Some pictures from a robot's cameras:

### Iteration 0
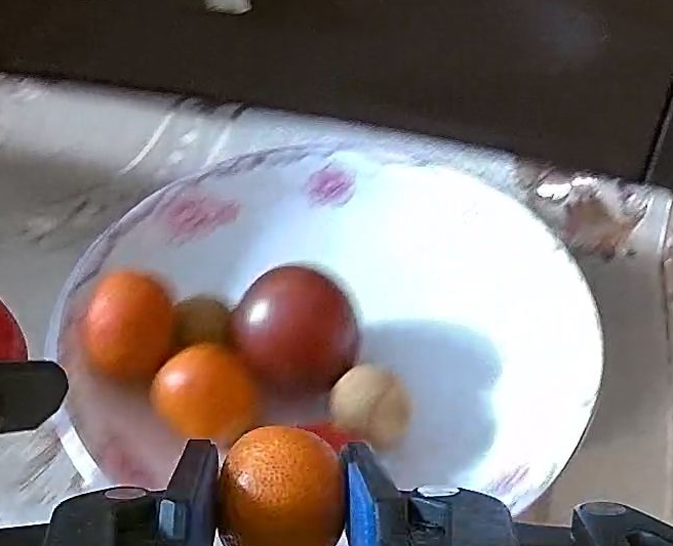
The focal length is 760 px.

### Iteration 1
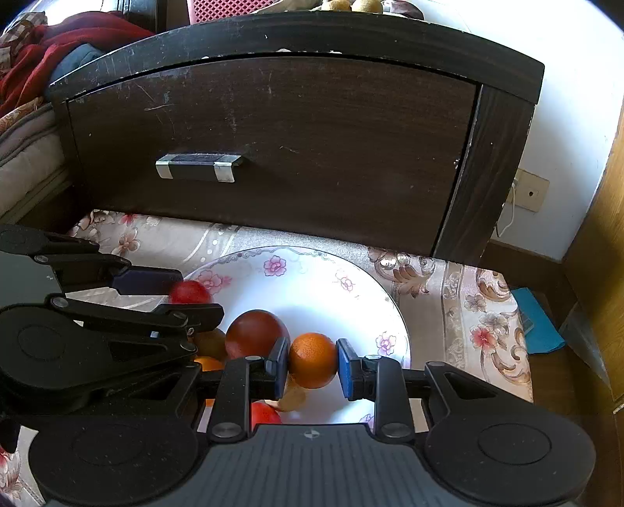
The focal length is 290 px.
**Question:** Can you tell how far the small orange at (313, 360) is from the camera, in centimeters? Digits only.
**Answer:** 12.4

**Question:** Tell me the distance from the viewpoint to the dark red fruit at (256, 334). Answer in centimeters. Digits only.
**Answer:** 16.8

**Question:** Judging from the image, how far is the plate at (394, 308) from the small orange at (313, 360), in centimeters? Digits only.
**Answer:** 8.8

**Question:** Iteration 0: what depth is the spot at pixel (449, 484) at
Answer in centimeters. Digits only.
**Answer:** 23.3

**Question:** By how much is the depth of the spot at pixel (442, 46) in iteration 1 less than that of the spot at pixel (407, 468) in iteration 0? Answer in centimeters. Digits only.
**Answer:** 10.6

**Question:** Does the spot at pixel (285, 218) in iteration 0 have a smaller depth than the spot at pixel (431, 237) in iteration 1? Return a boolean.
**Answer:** False

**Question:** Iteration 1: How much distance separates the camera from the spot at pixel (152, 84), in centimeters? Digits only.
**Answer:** 20.0

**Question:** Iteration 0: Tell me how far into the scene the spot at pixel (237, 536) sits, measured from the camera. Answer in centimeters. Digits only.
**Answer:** 12.4

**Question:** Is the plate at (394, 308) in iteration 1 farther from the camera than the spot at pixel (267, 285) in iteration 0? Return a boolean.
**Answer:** False

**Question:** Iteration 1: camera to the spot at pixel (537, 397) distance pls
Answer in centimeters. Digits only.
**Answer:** 43.8

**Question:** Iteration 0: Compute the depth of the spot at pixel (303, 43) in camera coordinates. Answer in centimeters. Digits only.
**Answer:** 33.1

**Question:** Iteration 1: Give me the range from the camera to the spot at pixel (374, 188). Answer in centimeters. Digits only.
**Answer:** 22.8

